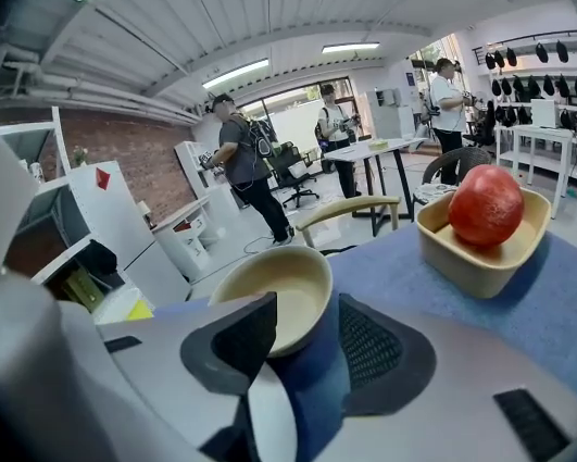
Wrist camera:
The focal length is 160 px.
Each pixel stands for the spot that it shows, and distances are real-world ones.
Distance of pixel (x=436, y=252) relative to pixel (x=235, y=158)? ~1.569 m
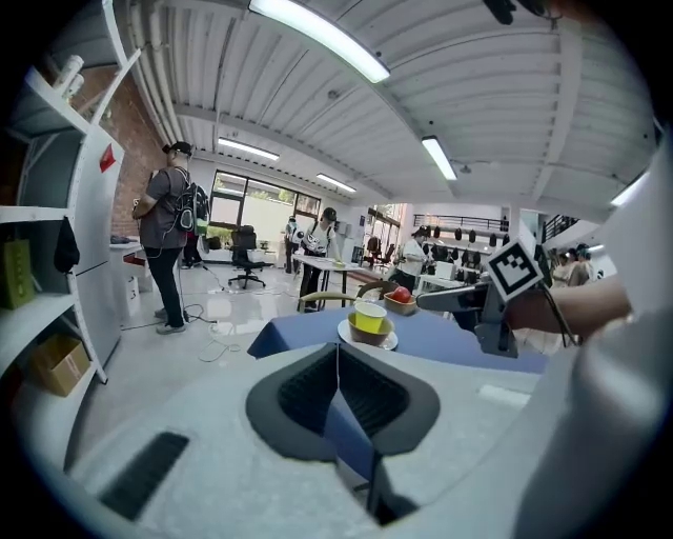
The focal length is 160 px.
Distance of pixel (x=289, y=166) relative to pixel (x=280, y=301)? ~3.622 m
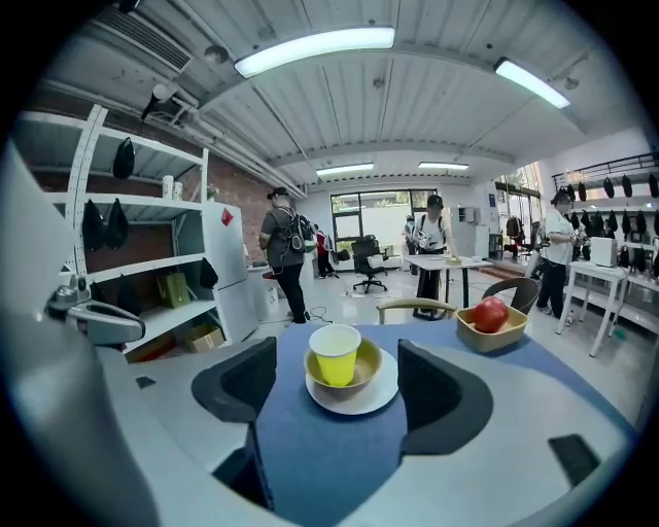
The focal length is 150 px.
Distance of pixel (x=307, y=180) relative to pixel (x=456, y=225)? ~4.646 m
